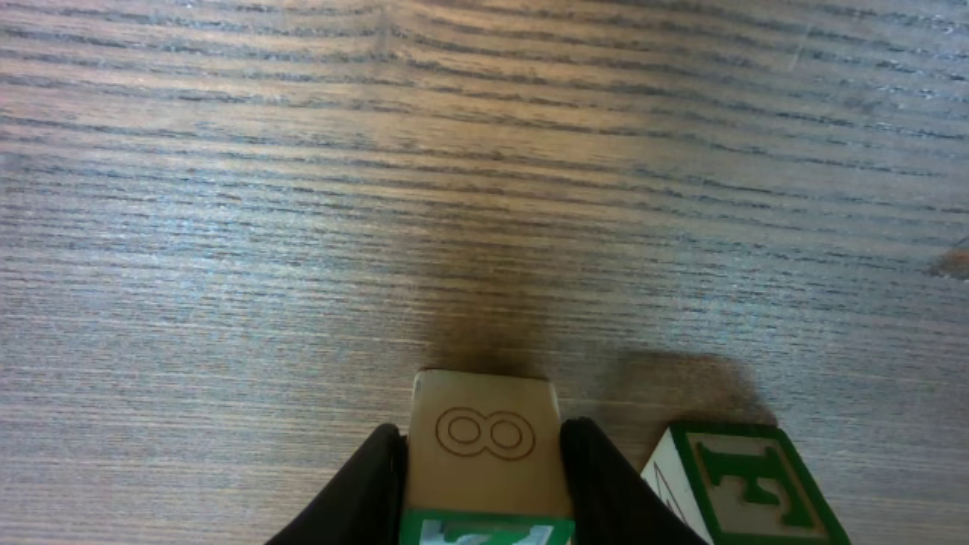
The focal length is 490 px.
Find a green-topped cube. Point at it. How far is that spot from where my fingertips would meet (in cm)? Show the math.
Where the fingertips would meet: pixel (481, 448), depth: about 9.5 cm
Green-topped cube: pixel (485, 432), depth: about 9.1 cm
Ahead = object depth - fingertip depth = 9.1 - 9.5 = -0.4 cm
Right of the fingertips: about 0.1 cm
Down from the fingertips: about -0.5 cm
Distance = sqrt(ahead^2 + right^2 + down^2) = sqrt((-0.4)^2 + 0.1^2 + (-0.5)^2) = 0.6 cm
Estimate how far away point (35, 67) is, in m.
0.07
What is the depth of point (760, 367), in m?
0.10
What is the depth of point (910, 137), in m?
0.07
